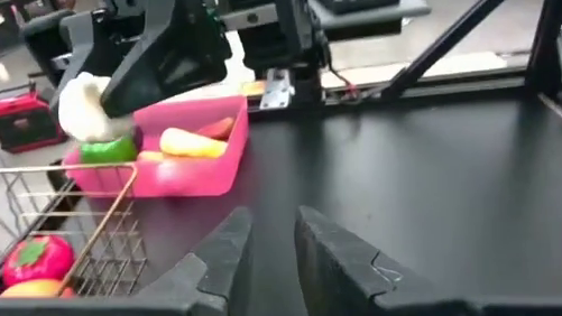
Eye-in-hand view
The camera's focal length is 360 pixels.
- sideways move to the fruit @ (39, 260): 22.1 centimeters left
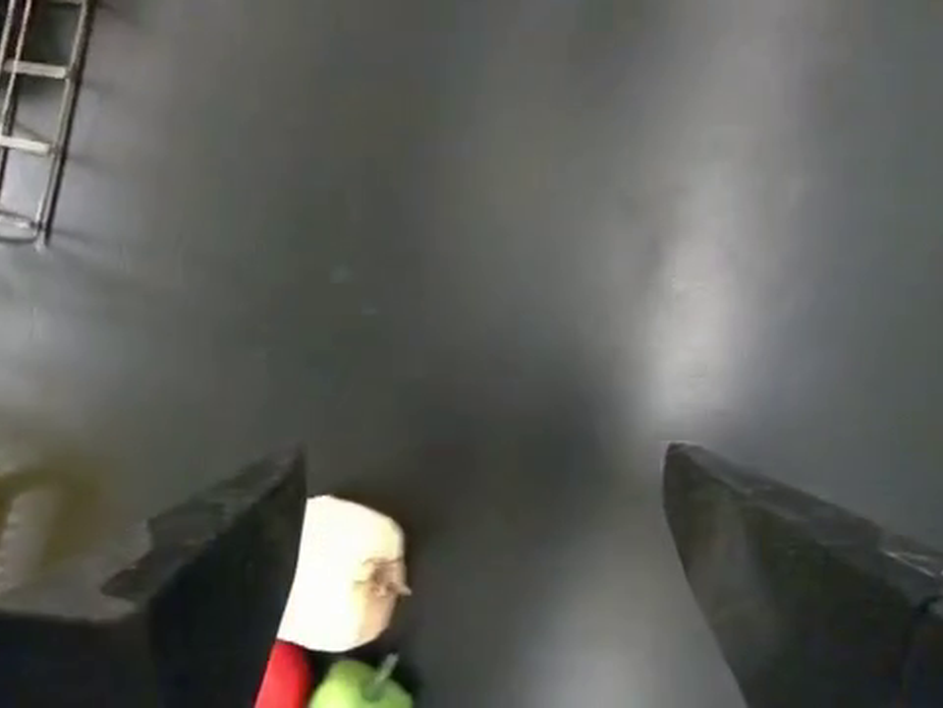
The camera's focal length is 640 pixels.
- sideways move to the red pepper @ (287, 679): 5.3 centimeters left
